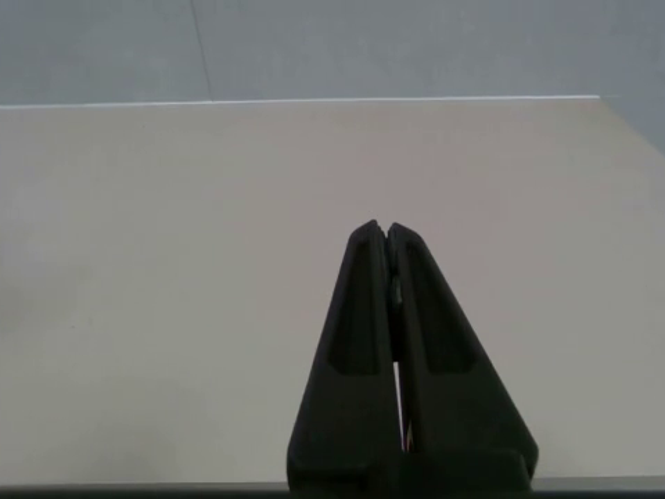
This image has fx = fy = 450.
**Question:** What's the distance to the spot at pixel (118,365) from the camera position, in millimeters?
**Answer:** around 338mm

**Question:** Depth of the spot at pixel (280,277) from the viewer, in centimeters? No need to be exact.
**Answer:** around 39cm

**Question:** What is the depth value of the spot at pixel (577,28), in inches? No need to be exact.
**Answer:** around 26in

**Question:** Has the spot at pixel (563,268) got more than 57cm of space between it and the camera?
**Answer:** no

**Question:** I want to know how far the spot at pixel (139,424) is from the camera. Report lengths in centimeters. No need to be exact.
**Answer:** around 31cm

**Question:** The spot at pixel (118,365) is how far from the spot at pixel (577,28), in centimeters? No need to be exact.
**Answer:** around 75cm

